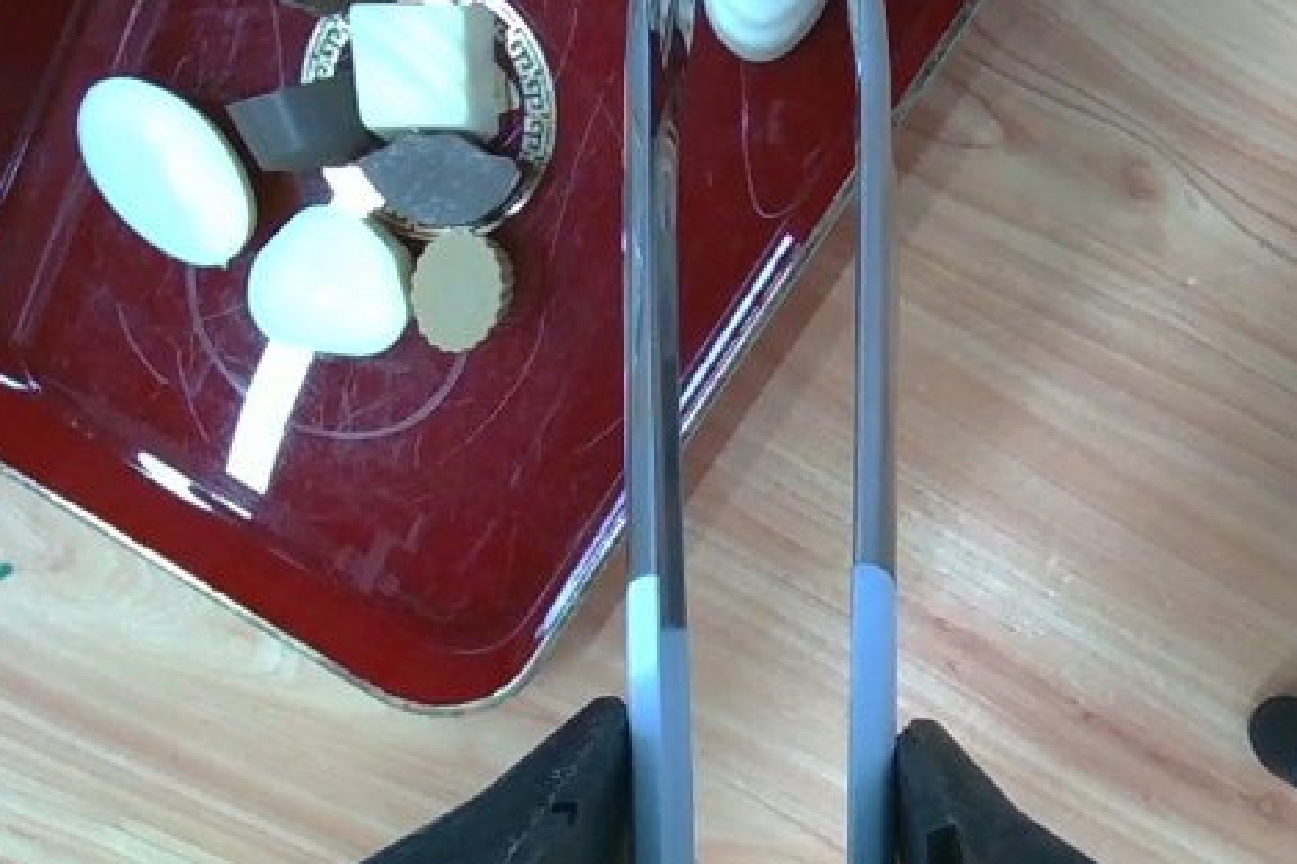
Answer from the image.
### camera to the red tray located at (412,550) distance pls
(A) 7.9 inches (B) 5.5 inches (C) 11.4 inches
(C) 11.4 inches

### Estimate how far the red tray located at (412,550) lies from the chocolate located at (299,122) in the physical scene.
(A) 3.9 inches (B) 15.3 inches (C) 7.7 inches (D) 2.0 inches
(A) 3.9 inches

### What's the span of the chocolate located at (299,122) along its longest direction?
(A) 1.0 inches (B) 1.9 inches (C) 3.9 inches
(A) 1.0 inches

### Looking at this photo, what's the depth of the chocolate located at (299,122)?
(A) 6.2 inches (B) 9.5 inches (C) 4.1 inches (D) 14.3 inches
(B) 9.5 inches

